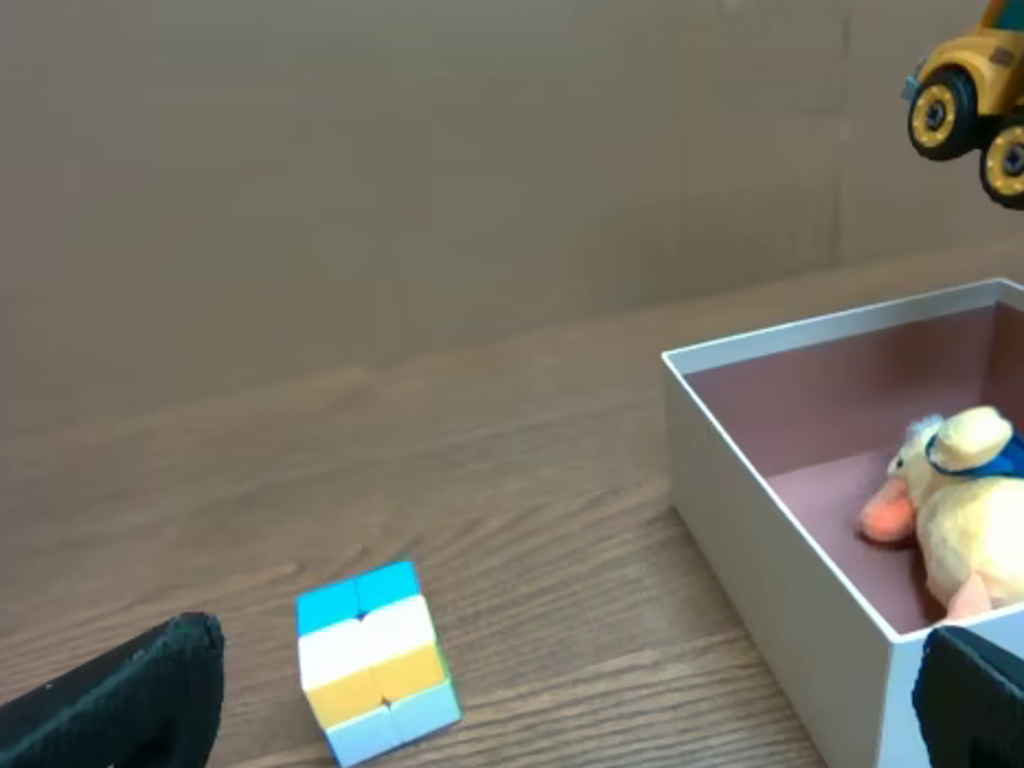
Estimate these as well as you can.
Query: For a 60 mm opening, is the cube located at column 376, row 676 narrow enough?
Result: yes
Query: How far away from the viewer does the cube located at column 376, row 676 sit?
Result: 26.0 cm
